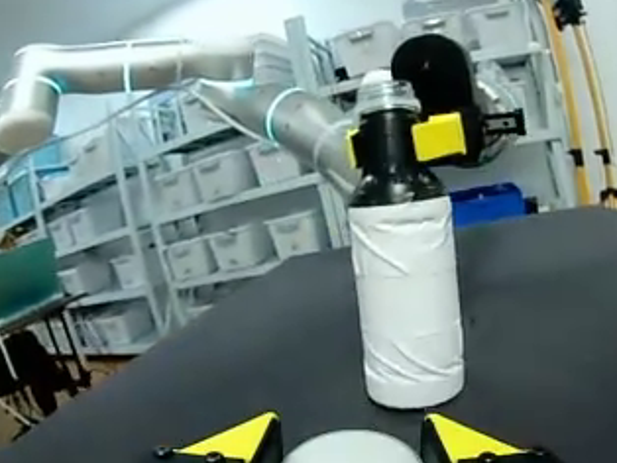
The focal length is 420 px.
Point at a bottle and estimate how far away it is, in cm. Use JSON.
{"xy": [399, 203], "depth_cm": 22.0}
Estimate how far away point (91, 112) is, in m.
2.761
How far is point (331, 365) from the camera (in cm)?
33.9
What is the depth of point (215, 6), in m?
2.282
